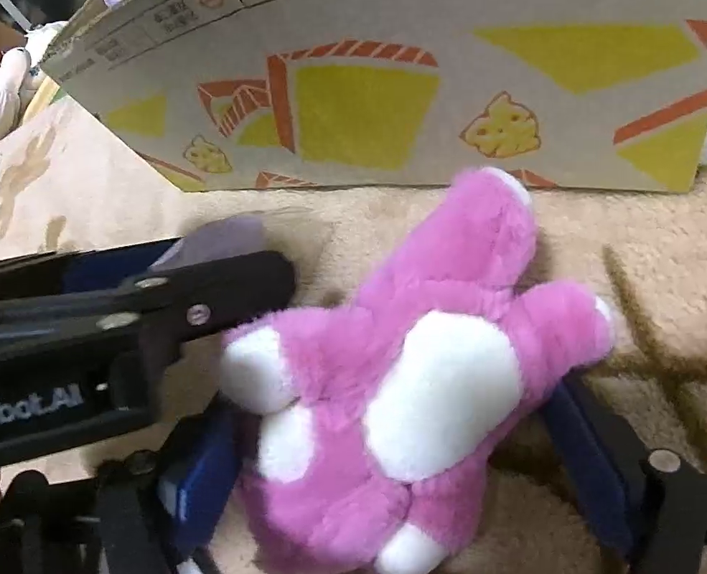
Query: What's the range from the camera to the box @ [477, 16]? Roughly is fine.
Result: 8 cm
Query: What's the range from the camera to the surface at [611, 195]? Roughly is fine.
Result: 12 cm
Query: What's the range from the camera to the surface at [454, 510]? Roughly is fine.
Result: 9 cm
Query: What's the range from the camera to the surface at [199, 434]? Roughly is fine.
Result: 9 cm
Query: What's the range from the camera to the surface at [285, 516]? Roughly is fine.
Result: 9 cm
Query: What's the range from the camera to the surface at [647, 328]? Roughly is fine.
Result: 10 cm
